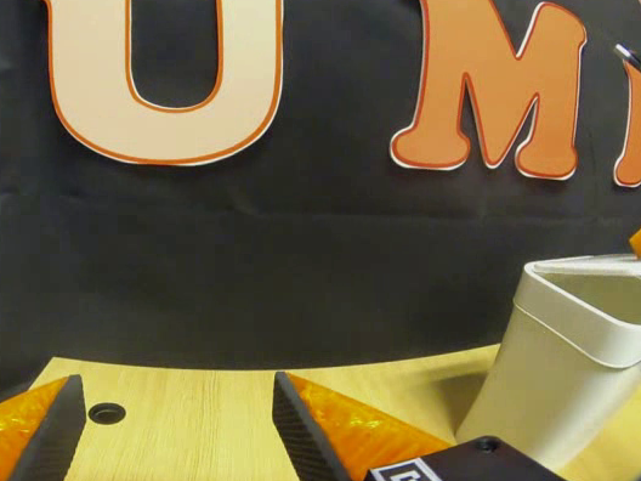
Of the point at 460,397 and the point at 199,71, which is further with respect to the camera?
the point at 460,397

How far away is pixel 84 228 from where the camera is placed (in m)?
0.400

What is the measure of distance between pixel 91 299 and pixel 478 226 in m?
0.551

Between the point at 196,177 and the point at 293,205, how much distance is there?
118mm

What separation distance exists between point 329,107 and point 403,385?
21.69 inches

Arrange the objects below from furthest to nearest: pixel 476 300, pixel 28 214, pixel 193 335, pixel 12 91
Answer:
pixel 476 300 → pixel 193 335 → pixel 28 214 → pixel 12 91

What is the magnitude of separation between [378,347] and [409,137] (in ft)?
1.186

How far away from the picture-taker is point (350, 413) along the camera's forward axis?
0.392 feet

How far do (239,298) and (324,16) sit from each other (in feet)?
1.308

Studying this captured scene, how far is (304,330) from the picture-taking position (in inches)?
21.58

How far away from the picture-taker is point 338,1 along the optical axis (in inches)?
13.76

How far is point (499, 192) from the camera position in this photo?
51.4cm

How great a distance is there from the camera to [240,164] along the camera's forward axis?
41.0cm

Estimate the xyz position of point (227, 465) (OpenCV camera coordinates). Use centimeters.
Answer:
(-9.8, 37.1, 46.8)

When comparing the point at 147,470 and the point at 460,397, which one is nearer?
the point at 147,470

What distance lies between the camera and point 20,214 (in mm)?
369

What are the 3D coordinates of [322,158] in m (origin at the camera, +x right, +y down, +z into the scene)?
(0.005, -0.103, 0.431)

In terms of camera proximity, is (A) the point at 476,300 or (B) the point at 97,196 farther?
(A) the point at 476,300

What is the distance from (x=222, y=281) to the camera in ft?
1.566

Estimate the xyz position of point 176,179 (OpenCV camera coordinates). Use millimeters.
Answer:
(-156, -77, 399)

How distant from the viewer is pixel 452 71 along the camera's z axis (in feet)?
1.348

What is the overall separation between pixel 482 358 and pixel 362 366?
27.7cm

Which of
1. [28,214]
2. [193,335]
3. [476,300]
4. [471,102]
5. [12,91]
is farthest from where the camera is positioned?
[476,300]
